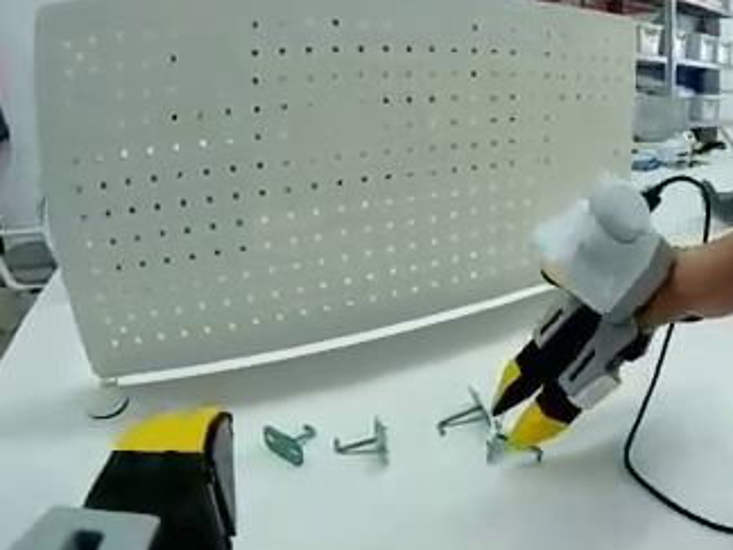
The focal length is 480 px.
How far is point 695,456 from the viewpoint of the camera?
292mm

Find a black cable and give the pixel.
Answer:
(630,437)

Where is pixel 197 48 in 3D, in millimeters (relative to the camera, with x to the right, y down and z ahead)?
(-161, -189, 375)

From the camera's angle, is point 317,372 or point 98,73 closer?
point 98,73

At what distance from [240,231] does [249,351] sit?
129 millimetres

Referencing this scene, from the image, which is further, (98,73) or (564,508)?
(98,73)

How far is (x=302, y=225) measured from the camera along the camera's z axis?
18.42 inches

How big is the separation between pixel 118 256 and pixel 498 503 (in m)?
0.384

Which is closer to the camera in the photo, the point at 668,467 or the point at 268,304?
the point at 668,467

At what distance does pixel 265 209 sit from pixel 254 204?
1.2 centimetres

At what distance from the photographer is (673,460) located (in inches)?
11.69

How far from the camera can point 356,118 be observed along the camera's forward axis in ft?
1.467

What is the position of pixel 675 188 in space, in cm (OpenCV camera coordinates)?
(78.9, -20.2, 103.2)

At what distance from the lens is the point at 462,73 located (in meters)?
0.464

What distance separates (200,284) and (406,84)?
11.19 inches

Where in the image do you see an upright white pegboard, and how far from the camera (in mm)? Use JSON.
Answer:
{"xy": [335, 170], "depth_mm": 459}

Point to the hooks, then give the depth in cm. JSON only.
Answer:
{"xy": [476, 415], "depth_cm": 39.8}

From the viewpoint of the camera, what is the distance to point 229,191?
0.433 m

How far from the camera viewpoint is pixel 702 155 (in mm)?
1465

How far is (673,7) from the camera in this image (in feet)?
8.750
